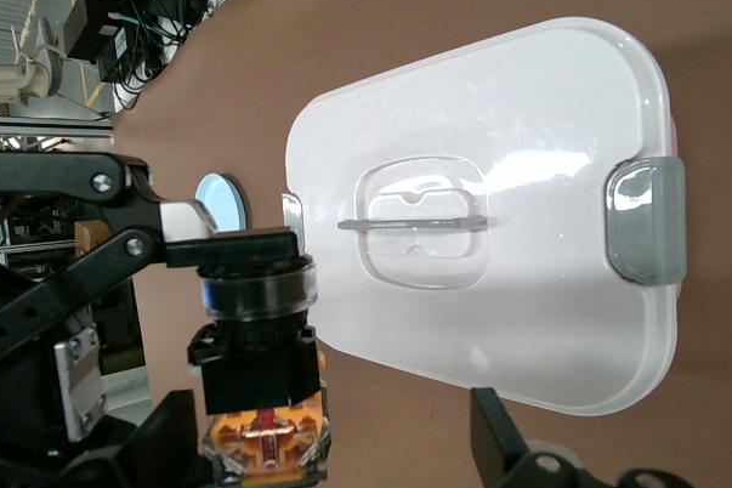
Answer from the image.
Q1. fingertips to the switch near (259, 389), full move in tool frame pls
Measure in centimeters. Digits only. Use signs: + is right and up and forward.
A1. [-1.8, 1.8, -3.2]

